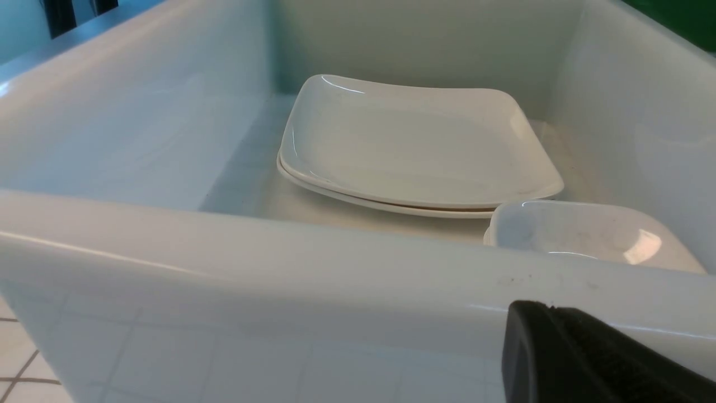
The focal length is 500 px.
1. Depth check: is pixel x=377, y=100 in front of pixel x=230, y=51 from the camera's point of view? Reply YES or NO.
NO
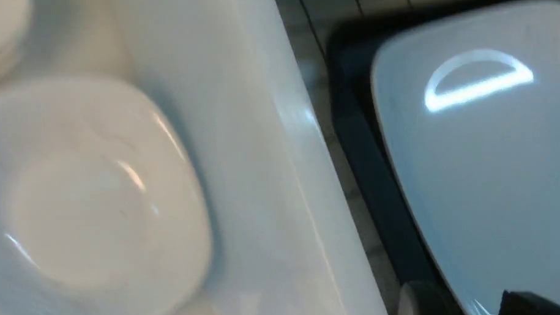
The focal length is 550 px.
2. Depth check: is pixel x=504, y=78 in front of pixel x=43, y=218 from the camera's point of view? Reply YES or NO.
NO
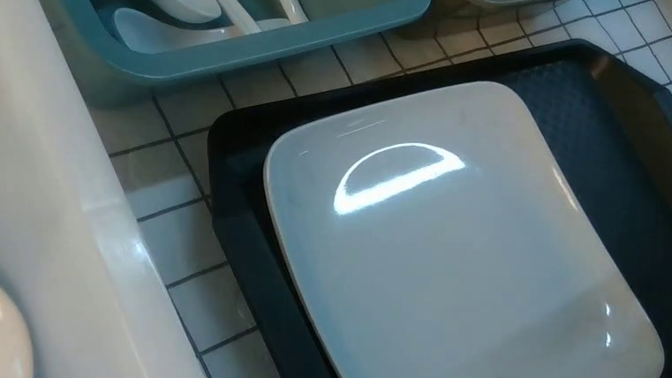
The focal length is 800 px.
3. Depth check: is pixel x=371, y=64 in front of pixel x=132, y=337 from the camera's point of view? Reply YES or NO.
NO
